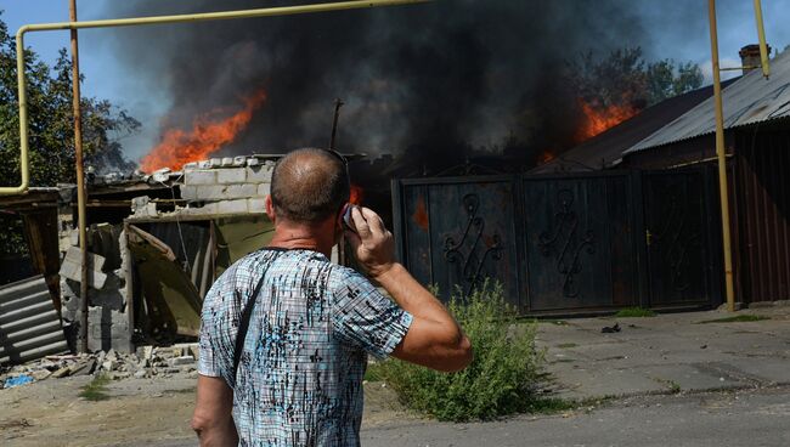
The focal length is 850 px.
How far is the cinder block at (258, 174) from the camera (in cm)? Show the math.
Edges: (247, 173), (272, 173)
True size ≈ 34.8 cm
Apparent size = 272 − 247 = 25 px
Distance = focal length × true size ÷ apparent size = 850 × 34.8 ÷ 25 = 1183.2 cm
